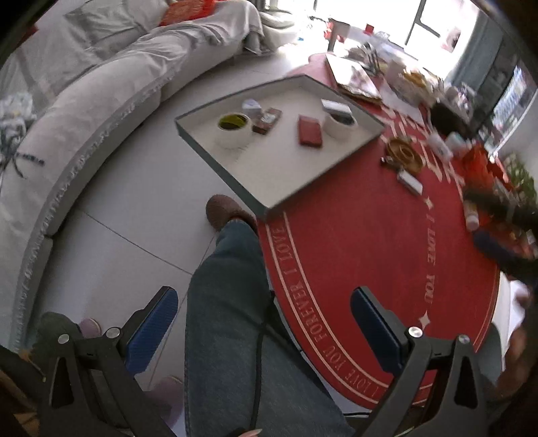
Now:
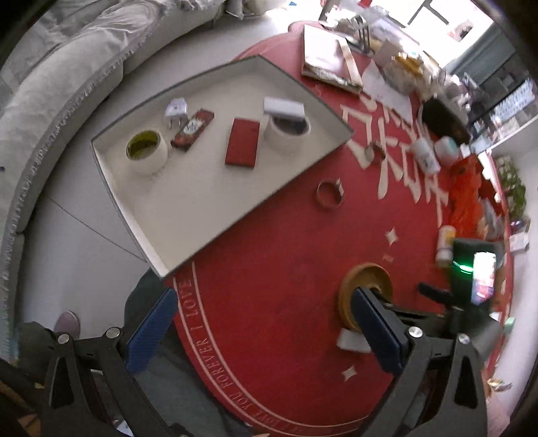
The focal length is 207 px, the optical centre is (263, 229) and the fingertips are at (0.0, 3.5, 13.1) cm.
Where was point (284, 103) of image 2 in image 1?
[335, 104]
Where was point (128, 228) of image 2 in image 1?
[232, 178]
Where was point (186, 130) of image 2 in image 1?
[263, 120]
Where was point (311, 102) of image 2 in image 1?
[351, 106]
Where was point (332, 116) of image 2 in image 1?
[367, 116]
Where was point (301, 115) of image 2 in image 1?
[349, 112]
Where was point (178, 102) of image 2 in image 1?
[251, 101]
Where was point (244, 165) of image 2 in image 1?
[314, 145]
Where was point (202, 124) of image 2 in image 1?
[275, 117]
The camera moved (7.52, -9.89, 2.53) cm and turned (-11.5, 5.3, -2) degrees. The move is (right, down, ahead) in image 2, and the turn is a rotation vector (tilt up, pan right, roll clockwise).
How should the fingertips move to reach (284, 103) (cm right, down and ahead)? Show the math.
Same point in image 1: (335, 104)
Lens distortion: too large to triangulate
Depth: about 21.3 cm
Right of the camera: about 2.5 cm
Down from the camera: about -15.2 cm
From the fingertips = (right, down, depth) - fingertips = (2.5, -15.2, 21.3) - (0.0, 3.5, 13.1) = (2.5, -18.7, 8.2) cm
Between the fingers? no
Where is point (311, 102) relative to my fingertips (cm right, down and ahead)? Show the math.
Same point in image 1: (351, 106)
Lens distortion: too large to triangulate
Depth: about 25.0 cm
Right of the camera: about 6.8 cm
Down from the camera: about -18.3 cm
From the fingertips = (right, down, depth) - fingertips = (6.8, -18.3, 25.0) - (0.0, 3.5, 13.1) = (6.8, -21.8, 11.9) cm
Between the fingers? no
